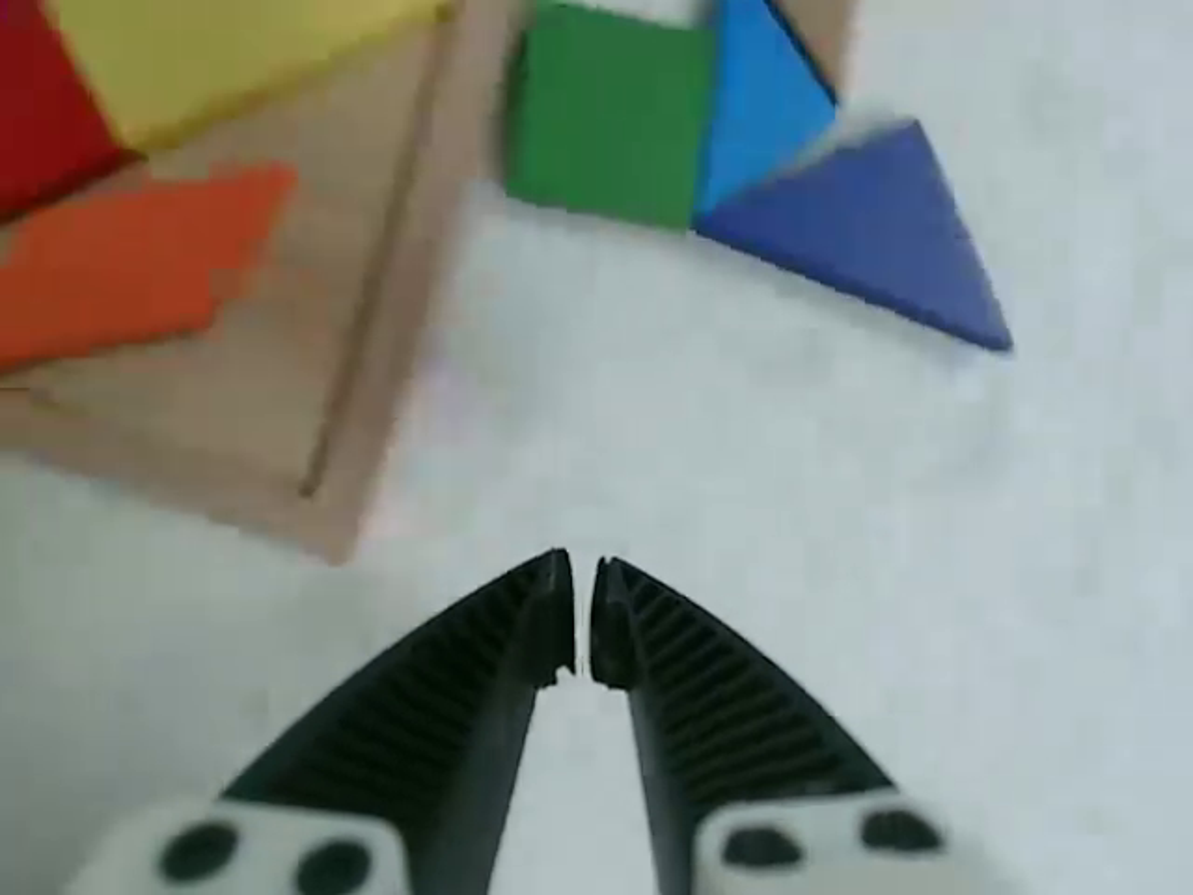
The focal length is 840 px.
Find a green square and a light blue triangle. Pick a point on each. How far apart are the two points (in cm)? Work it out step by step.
Green square: at (608, 110), depth ~ 17.1 cm
Light blue triangle: at (765, 103), depth ~ 17.3 cm
Difference across the image ~ 3.2 cm
Depth difference = 17.3 - 17.1 = 0.2 cm
Distance = sqrt(difference across the image**2 + depth difference**2) = sqrt(3.2**2 + 0.2**2) = 3.2 cm
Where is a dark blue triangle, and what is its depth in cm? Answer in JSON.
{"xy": [865, 224], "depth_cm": 17.3}
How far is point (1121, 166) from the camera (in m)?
0.184
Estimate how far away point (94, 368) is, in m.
0.172
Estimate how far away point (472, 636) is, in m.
0.107
